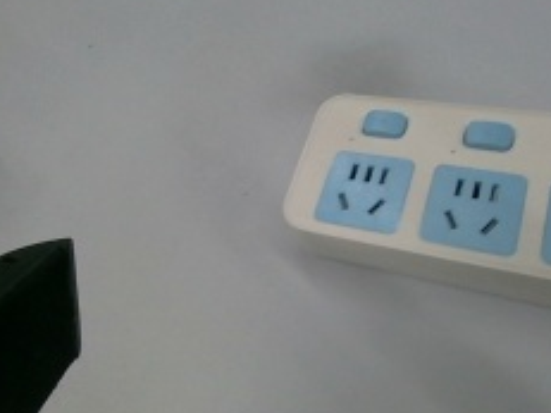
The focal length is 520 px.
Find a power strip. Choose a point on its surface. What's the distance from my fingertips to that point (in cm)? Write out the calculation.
Where the fingertips would meet: pixel (309, 247), depth ~ 11.2 cm
Power strip: pixel (456, 194), depth ~ 19.8 cm
Ahead = object depth - fingertip depth = 19.8 - 11.2 = 8.6 cm
Right of the fingertips ~ 6.3 cm
Down from the fingertips ~ -1.5 cm
Distance = sqrt(ahead**2 + right**2 + down**2) = sqrt(8.6**2 + 6.3**2 + (-1.5)**2) = 10.8 cm
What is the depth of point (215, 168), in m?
0.273
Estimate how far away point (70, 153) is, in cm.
31.1
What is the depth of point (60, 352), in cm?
8.6
